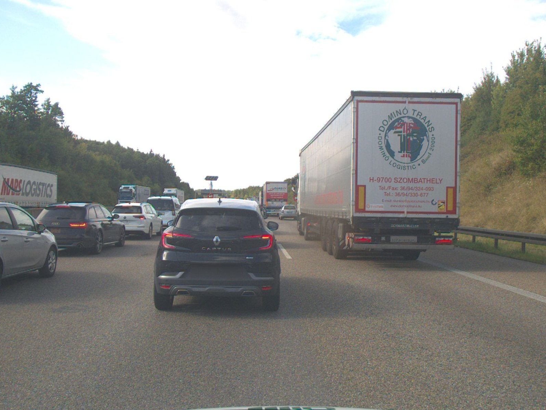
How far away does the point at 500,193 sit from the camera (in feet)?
107

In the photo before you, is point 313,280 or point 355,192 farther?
point 355,192

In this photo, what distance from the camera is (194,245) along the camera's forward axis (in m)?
7.17

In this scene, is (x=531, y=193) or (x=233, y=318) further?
(x=531, y=193)

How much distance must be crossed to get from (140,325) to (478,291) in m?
6.22

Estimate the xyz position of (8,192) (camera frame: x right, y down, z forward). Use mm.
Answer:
(-20498, -903, 42266)

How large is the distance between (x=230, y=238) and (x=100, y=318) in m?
2.01

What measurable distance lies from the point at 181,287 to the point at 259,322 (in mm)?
1116

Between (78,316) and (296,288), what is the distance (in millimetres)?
4076

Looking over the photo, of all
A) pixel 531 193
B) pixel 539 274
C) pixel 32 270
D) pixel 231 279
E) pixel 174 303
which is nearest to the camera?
pixel 231 279

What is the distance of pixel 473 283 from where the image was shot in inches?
436

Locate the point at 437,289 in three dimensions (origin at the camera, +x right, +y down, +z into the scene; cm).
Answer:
(301, 146, 1011)

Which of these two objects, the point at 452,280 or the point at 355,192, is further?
the point at 355,192

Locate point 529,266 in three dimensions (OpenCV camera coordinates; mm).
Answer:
(6484, 1490, 14087)

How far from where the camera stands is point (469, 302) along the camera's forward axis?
882 cm

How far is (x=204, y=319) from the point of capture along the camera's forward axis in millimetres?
7213

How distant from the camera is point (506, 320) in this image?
24.4 feet

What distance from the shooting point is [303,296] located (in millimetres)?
9193

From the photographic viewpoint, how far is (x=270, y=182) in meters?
64.5

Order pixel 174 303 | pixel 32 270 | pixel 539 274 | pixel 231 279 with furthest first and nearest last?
pixel 539 274 → pixel 32 270 → pixel 174 303 → pixel 231 279

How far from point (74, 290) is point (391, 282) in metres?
5.99

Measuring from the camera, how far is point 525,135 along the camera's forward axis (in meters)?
32.8

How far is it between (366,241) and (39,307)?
7453mm
